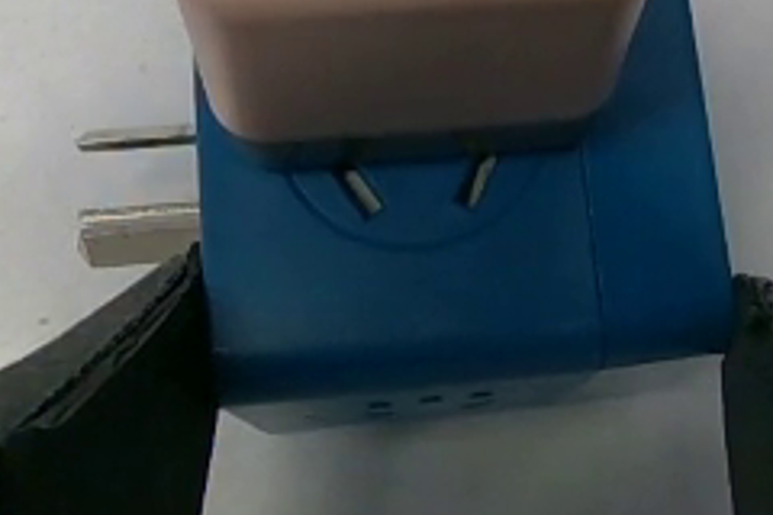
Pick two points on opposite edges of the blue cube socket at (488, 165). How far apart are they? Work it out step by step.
Actual size ~ 5.7 cm
Edges: (204, 210), (707, 132)
Size in pixels = sqrt((707 - 204)**2 + (210 - 132)**2) = 509 px
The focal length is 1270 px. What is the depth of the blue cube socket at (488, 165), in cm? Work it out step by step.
Distance from the camera = focal length * actual size / size in pixels = 1270 * 5.7 / 509 = 14.2 cm
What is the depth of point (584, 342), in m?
0.14
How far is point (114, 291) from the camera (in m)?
0.19
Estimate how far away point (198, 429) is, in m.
0.13
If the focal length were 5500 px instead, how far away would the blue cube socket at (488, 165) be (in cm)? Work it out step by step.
Distance from the camera = focal length * actual size / size in pixels = 5500 * 5.7 / 509 = 61.6 cm
